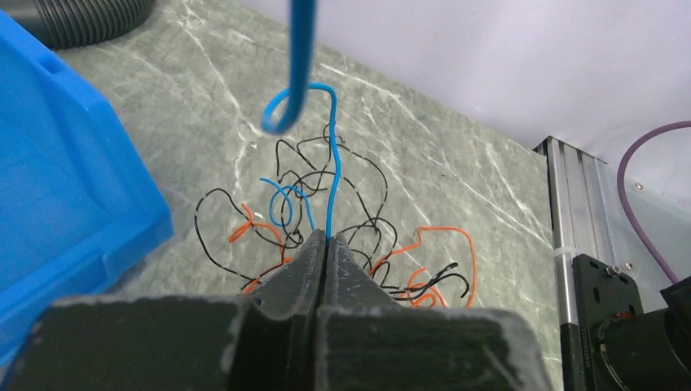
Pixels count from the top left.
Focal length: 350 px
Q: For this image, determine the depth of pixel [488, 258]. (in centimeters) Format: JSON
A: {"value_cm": 33.0}
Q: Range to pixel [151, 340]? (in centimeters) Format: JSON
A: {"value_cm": 3.2}
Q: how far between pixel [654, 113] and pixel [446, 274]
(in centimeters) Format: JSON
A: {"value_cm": 35.4}
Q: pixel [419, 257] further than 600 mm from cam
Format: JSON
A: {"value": false}
